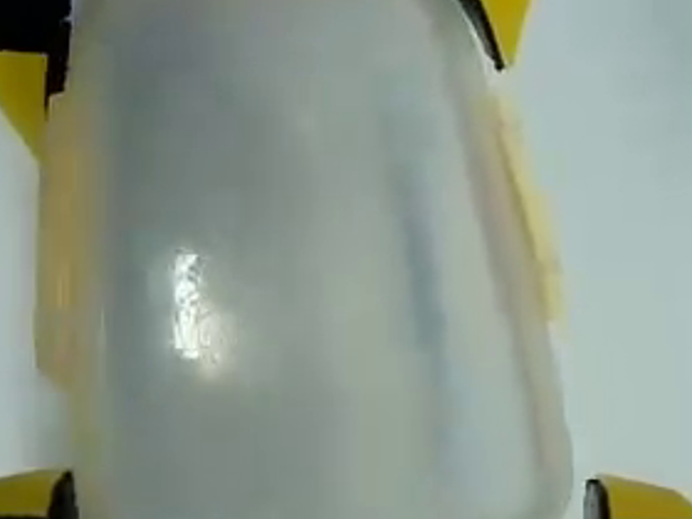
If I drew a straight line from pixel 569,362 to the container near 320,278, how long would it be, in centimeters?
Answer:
12.2 cm
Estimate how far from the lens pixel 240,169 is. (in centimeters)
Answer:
14.6 cm
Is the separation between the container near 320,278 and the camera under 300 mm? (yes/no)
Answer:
yes
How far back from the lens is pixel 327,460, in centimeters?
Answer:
13.0 cm
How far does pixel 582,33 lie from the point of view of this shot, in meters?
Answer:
0.264 m
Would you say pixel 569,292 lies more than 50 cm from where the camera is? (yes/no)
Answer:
no
